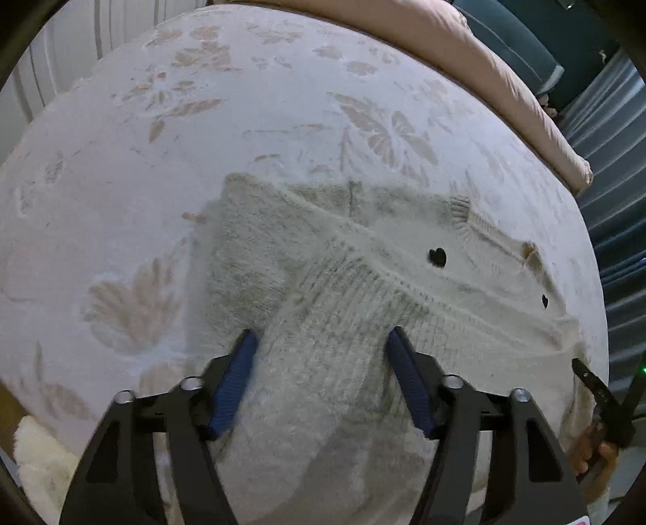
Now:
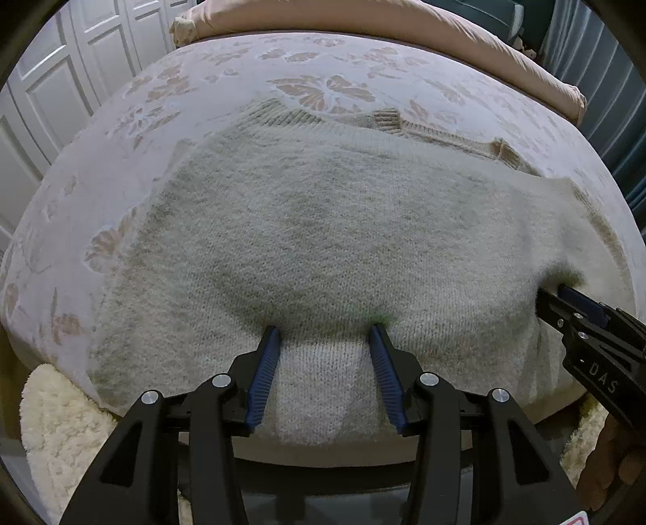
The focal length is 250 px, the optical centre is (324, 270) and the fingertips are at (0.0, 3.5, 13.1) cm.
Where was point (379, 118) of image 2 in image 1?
[454, 207]
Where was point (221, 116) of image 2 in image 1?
[278, 132]
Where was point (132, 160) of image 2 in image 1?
[147, 162]
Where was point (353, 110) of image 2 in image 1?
[421, 175]
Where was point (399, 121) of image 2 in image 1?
[468, 214]
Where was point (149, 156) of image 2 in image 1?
[175, 165]
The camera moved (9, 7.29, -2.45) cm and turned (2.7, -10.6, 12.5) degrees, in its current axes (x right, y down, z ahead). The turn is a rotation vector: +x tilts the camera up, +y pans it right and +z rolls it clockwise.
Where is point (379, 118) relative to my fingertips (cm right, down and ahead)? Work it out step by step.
In image 1: (454, 207)
Lens distortion: large, but it has little effect on this depth
Corrected for the turn = (454, 207) rotated by (-2.7, 10.6, -12.5) degrees = (499, 178)
Disparity in x = 499 - 379 = 120 px
Pixels from centre = 499 - 324 = 175 px
Depth = (focal length * move right - pixels from centre * move ahead) / disparity = (250 * 9 - 175 * (-2.45)) / 120 = (2250 - (-428.75)) / 120 = 2678.75 / 120 = 22.3 cm
Right of the camera ~ 5.7 cm
Down from the camera ~ -16.0 cm
Offset = (right, down, depth) - fingertips = (5.7, -16.0, 22.3) - (0.0, 3.5, 13.1) = (5.7, -19.5, 9.2) cm
Would closing now pinch that exact spot? no
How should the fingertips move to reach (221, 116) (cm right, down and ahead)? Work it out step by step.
In image 1: (278, 132)
Lens distortion: too large to triangulate
Depth ~ 22.9 cm
Right of the camera ~ -11.8 cm
Down from the camera ~ -17.7 cm
Offset = (right, down, depth) - fingertips = (-11.8, -17.7, 22.9) - (0.0, 3.5, 13.1) = (-11.8, -21.2, 9.8) cm
Would closing now pinch that exact spot? no
